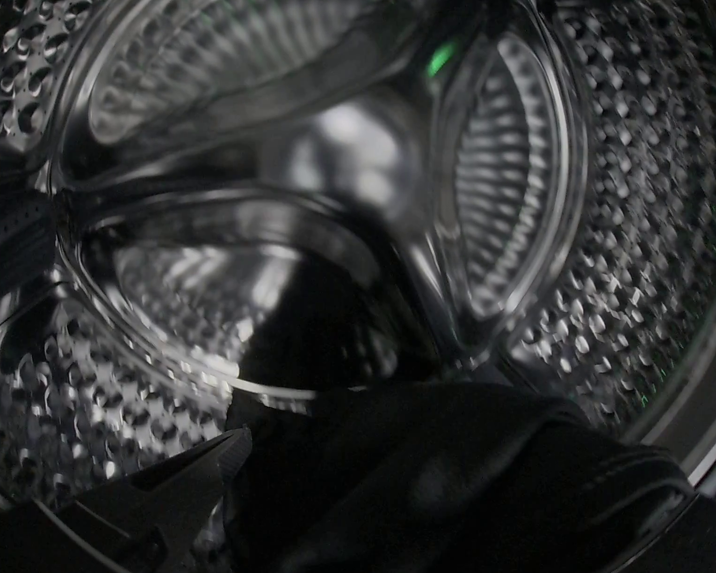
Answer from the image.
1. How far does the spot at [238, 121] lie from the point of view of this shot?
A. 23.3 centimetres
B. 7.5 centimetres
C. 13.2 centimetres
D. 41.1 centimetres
C. 13.2 centimetres
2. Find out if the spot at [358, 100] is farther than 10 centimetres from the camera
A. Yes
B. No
A. Yes
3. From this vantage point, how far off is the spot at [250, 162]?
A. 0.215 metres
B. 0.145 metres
B. 0.145 metres
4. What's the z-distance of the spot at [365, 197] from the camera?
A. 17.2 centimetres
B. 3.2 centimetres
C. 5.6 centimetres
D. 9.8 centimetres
A. 17.2 centimetres
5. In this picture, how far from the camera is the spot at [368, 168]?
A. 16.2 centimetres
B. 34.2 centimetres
A. 16.2 centimetres
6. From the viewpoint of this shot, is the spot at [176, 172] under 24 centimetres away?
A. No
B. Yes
B. Yes
